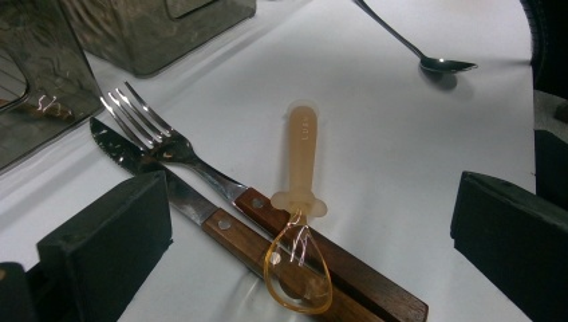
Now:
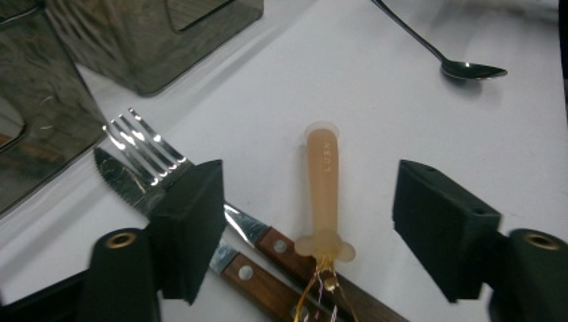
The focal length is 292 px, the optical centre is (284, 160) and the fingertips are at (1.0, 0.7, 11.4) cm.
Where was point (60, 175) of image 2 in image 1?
[59, 140]
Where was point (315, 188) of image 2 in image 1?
[293, 152]
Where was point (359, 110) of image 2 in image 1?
[340, 95]
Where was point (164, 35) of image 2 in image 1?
[161, 22]
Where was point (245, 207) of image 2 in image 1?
[229, 172]
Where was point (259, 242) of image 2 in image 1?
[238, 199]
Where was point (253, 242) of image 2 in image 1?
[234, 199]
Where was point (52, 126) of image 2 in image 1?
[53, 99]
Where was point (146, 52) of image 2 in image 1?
[144, 39]
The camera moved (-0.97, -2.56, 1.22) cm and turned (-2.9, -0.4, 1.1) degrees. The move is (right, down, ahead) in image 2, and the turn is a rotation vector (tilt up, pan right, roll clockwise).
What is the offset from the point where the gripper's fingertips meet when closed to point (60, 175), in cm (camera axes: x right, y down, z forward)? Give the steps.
Same point in image 1: (59, 140)
Lens distortion: small
With the camera's turn undone = (59, 140) rotated by (2.9, 0.4, -1.1) degrees = (61, 130)
Parallax in y = 130 - 175 = -45 px
Pixels from centre = 130 - 160 = -30 px
Depth = (focal length * move down - pixels from centre * move ahead) / parallax = (292 * (-2.56) - (-30) * 1.22) / (-45) = (-747.52 - (-36.6)) / (-45) = -710.92 / (-45) = 15.8 cm
Right of the camera = (x - centre x) * depth / focal length = (60 - 284) * 15.8 / 292 = -12.1 cm
Down from the camera = (y - centre y) * depth / focal length = (175 - 160) * 15.8 / 292 = 0.8 cm
From the fingertips = (right, down, depth) - fingertips = (-12.1, 0.8, 15.8) - (1.0, 0.7, 11.4) = (-13.1, 0.1, 4.4) cm
Between the fingers? no
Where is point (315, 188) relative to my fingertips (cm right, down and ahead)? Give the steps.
Same point in image 1: (293, 152)
Lens distortion: small
With the camera's turn undone = (293, 152) rotated by (2.9, 0.4, -1.1) degrees = (295, 137)
Parallax in y = 137 - 188 = -51 px
Pixels from centre = 137 - 160 = -23 px
Depth = (focal length * move down - pixels from centre * move ahead) / parallax = (292 * (-2.56) - (-23) * 1.22) / (-51) = (-747.52 - (-28.06)) / (-51) = -719.46 / (-51) = 14.1 cm
Right of the camera = (x - centre x) * depth / focal length = (315 - 284) * 14.1 / 292 = 1.5 cm
Down from the camera = (y - centre y) * depth / focal length = (188 - 160) * 14.1 / 292 = 1.4 cm
From the fingertips = (right, down, depth) - fingertips = (1.5, 1.4, 14.1) - (1.0, 0.7, 11.4) = (0.5, 0.7, 2.7) cm
Between the fingers? no
